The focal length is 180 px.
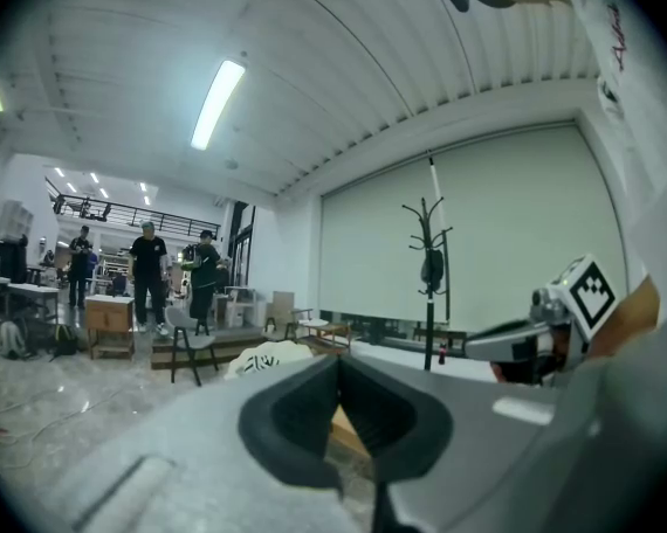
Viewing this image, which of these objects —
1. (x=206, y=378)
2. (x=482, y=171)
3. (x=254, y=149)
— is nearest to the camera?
(x=482, y=171)

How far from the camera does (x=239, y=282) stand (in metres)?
5.092

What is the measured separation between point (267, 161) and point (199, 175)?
45.62 inches

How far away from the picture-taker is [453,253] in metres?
1.445

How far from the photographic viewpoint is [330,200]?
2.636 metres

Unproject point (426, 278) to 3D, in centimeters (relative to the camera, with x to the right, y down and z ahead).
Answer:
(65.5, 8.8, 116.1)

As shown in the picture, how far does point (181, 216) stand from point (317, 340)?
223.50 inches

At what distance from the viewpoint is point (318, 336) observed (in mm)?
2244

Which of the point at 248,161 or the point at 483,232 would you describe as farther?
the point at 248,161

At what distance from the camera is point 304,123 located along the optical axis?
5.365 ft

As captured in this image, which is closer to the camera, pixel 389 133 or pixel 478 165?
pixel 478 165

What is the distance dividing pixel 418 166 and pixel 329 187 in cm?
132.2

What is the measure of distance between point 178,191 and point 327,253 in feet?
18.395

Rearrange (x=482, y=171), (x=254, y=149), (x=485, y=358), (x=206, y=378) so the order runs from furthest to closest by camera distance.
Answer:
(x=254, y=149)
(x=206, y=378)
(x=482, y=171)
(x=485, y=358)

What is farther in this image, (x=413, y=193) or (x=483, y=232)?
(x=413, y=193)

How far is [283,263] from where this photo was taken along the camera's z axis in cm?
297.3

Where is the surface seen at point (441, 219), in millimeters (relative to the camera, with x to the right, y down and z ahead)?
(1052, -459, 1532)

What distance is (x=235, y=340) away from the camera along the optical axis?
7.851ft

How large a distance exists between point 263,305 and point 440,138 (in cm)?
364.7

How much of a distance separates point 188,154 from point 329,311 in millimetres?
3126

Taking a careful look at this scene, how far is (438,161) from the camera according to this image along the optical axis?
1555 millimetres

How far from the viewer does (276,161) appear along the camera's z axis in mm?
2290

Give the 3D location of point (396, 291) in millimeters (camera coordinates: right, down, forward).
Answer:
(663, 268, 1806)
